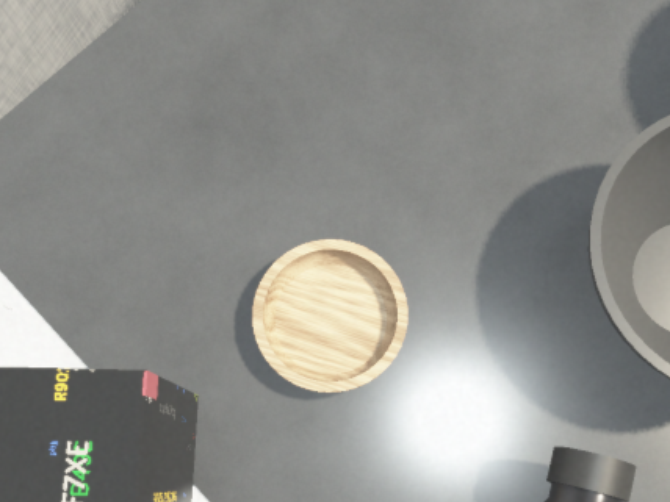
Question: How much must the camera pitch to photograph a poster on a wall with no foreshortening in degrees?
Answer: 75 degrees

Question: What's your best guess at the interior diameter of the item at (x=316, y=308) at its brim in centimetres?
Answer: 5.5 cm

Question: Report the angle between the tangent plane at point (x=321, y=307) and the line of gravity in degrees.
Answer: 90 degrees

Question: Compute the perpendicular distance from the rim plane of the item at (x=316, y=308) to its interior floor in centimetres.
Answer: 1.0 cm

